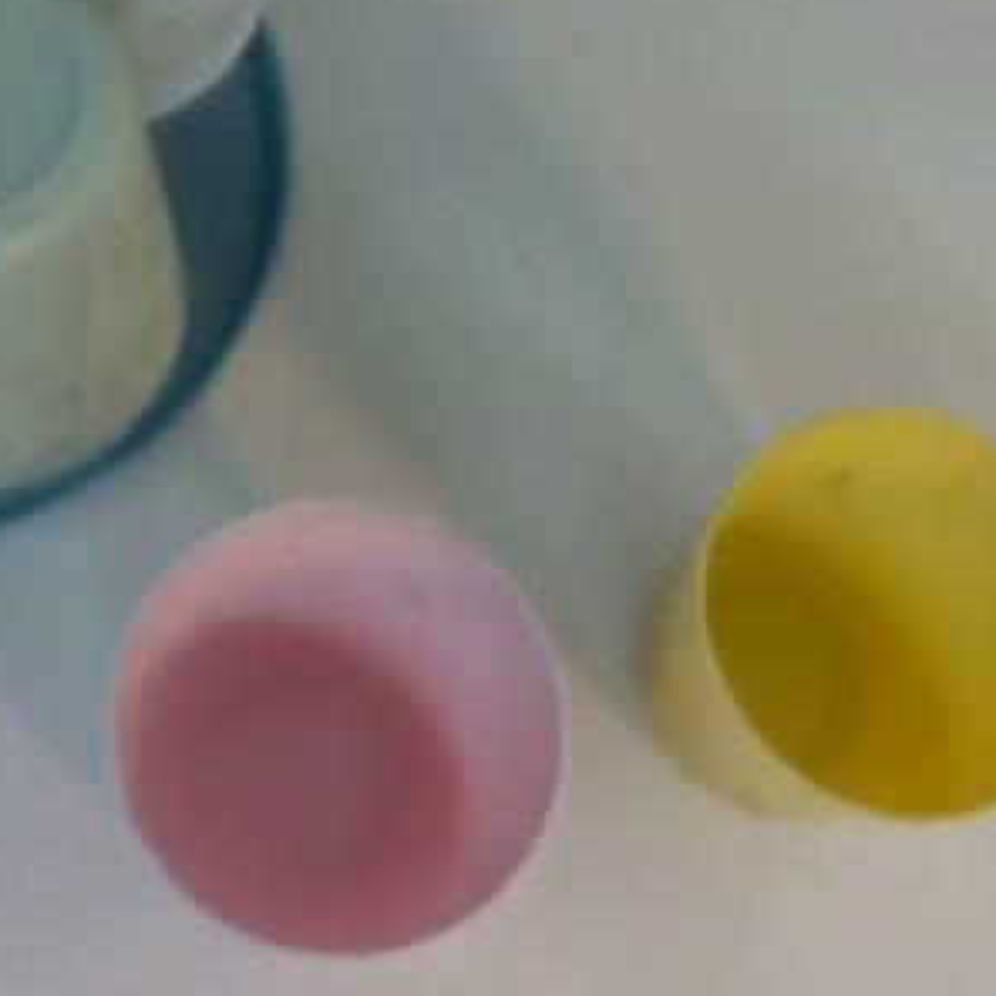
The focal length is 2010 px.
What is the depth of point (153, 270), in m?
0.340
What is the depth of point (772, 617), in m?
0.451
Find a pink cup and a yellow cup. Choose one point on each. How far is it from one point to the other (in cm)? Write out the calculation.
Pink cup: at (334, 688), depth ≈ 41.1 cm
Yellow cup: at (879, 627), depth ≈ 44.6 cm
Gap across the image ≈ 11.8 cm
Depth gap = 44.6 − 41.1 = 3.5 cm
Total distance = √(gap across the image² + depth gap²) = √(11.8² + 3.5²) = 12.3 cm
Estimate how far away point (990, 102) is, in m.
0.511
